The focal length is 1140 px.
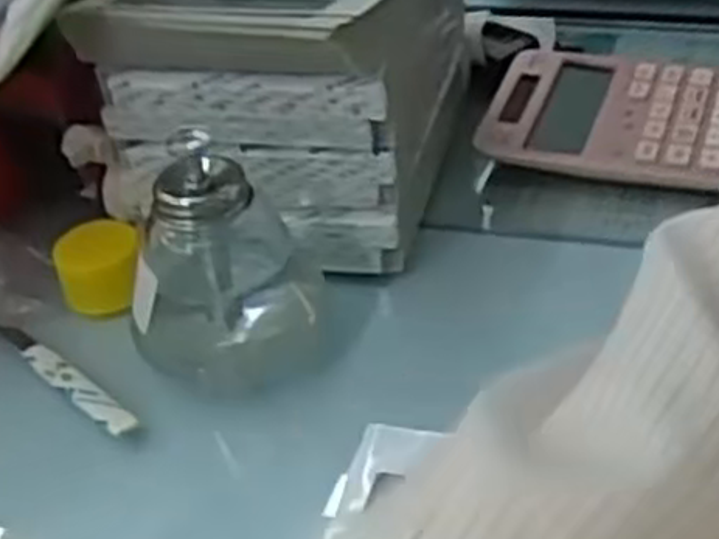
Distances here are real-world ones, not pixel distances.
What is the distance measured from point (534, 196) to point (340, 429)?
5.84 inches

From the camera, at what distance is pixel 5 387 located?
0.53m

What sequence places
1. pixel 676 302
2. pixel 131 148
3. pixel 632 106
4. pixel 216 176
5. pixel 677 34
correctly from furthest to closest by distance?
pixel 677 34 > pixel 632 106 > pixel 131 148 > pixel 216 176 > pixel 676 302

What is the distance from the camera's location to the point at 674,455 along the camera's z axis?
24.9 centimetres

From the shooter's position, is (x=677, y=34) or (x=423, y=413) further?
(x=677, y=34)

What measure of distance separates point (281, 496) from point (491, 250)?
0.540 ft

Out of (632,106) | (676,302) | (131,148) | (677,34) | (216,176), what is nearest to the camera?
(676,302)

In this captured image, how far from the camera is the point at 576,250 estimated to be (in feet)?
1.72

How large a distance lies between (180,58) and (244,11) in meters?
0.03

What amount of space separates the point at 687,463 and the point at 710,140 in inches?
13.10

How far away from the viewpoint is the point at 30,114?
0.55 metres

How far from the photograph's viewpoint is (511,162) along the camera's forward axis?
1.853ft

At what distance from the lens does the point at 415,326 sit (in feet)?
1.76

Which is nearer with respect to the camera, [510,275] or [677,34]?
[510,275]

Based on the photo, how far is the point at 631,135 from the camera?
0.57m

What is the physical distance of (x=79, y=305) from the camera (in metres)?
0.52

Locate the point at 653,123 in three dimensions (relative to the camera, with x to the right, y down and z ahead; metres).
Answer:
(0.146, -0.072, 0.565)

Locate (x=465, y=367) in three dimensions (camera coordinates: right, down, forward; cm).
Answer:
(5.1, 4.8, 55.0)

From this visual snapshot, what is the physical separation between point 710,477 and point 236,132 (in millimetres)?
296

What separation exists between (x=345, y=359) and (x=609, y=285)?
129mm

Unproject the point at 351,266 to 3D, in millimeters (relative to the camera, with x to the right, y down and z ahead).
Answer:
(-3, -1, 516)

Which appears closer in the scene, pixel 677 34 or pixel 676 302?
pixel 676 302

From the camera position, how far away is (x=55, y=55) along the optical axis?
0.56 m
